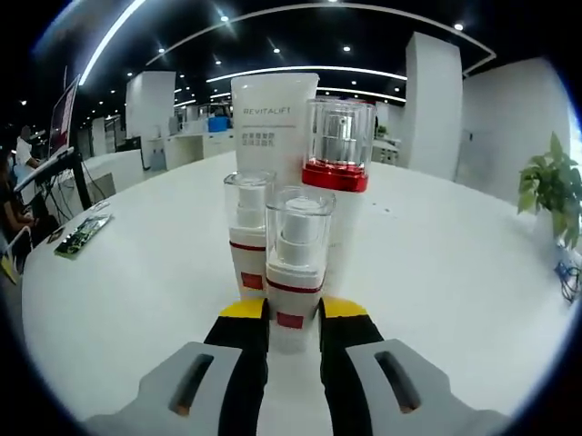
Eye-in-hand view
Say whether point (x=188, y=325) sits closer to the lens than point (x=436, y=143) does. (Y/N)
Y.
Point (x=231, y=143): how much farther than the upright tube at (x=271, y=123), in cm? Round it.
238
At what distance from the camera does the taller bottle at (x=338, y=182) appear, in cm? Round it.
10
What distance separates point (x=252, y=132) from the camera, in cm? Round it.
11
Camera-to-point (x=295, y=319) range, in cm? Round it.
10
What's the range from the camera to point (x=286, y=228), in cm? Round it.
8
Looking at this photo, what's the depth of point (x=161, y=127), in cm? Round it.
309
